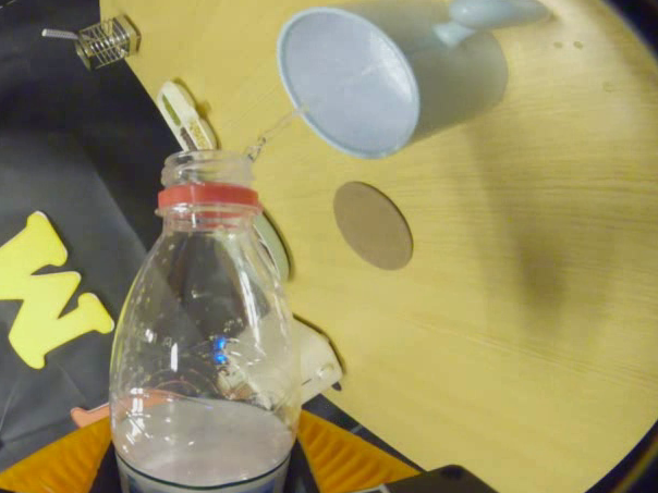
* **the point at (419, 256) depth from viewpoint:** 0.35 metres.
* **viewer distance to the point at (234, 56):** 0.36 metres.
* **nearer to lens (the point at (191, 356) / the point at (289, 236)):** The point at (191, 356).
* **the point at (223, 433) range from camera:** 0.08 metres.
* **the point at (92, 16) distance from the point at (234, 56):** 0.73 metres.
* **closer: the point at (92, 16) or the point at (252, 476):** The point at (252, 476).
